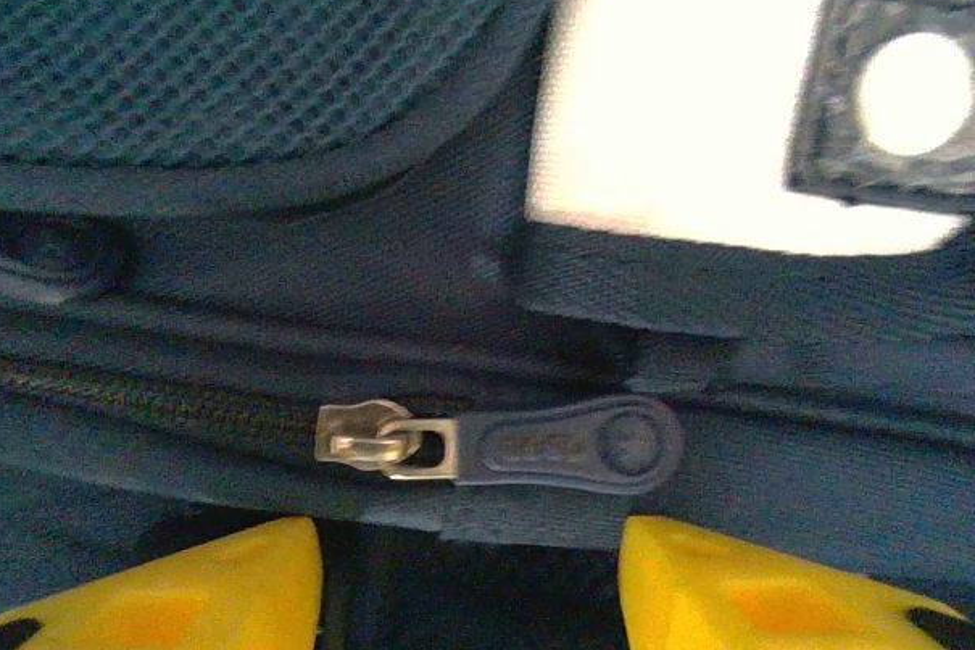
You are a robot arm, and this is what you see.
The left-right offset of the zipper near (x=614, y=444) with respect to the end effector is 19mm right.
